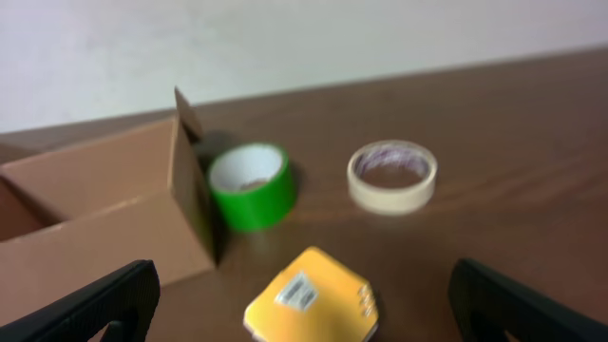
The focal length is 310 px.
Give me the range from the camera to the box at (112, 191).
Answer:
About 35.6 centimetres.
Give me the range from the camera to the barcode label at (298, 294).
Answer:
About 23.3 centimetres.
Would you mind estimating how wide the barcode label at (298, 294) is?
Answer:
It's about 2.3 centimetres across.
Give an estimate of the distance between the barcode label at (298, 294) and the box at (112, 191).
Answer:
Straight line: 26.0 centimetres.
